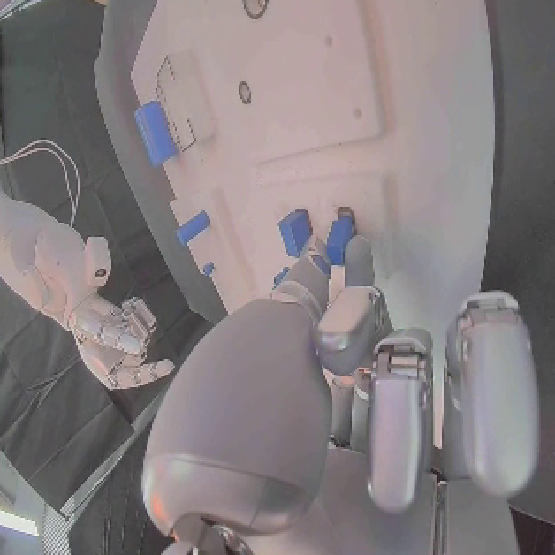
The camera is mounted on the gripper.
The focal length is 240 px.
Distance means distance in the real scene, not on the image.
Now find how far the spot at pixel <234, 271> is from the spot at pixel <513, 190>. No need to be exact. 28 centimeters
Can you tell how far the spot at pixel <513, 190> is from the camera? No need to be exact. 7 centimeters
What distance is there between the spot at pixel <474, 243> and the spot at pixel <418, 147>? No need to be exact. 5 centimeters
For my depth test, please say which of the spot at pixel <126, 131> and the spot at pixel <418, 147> is the farther object. The spot at pixel <126, 131>
Is it the spot at pixel <474, 243> or the spot at pixel <227, 172> that's closer to the camera? The spot at pixel <474, 243>
